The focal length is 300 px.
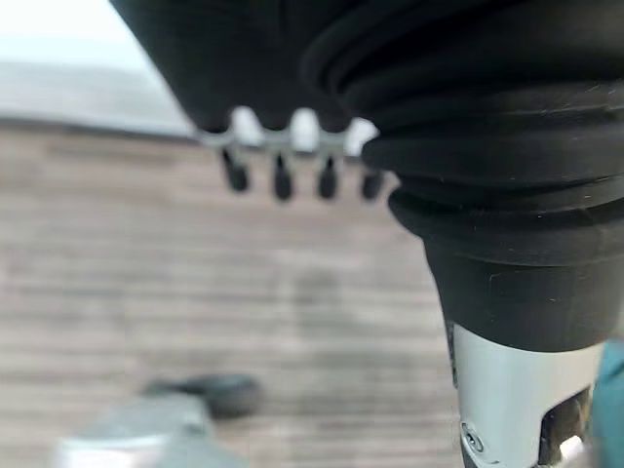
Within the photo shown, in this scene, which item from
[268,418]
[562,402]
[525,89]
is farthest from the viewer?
[268,418]

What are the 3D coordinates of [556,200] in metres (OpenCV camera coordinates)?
(0.054, -0.012, 0.070)

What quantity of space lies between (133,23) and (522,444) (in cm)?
18.6

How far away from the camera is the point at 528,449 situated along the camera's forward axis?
11.4 centimetres

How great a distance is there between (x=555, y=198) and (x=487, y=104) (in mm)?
27

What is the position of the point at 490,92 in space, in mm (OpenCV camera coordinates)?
(35, -33, 63)

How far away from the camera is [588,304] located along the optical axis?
0.092 metres

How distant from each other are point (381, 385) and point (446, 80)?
0.546 meters

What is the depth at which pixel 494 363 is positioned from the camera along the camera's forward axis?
0.103m

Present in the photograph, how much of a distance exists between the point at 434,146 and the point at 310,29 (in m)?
0.041

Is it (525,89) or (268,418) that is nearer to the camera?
(525,89)

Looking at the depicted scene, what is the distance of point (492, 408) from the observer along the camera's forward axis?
4.41 inches

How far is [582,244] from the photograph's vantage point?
71 millimetres

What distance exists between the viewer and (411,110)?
2.93 inches

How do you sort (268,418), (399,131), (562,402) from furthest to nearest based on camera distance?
(268,418) → (562,402) → (399,131)

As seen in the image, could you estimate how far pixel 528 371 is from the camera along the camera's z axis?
99mm

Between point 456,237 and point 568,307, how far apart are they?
0.040 meters

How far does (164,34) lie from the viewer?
0.273 ft

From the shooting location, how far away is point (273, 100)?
109 mm

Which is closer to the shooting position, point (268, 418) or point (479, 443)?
point (479, 443)

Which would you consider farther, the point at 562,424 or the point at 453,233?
the point at 562,424

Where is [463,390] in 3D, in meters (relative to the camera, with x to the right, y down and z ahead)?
(0.056, 0.054, 0.120)

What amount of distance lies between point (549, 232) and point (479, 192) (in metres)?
0.018
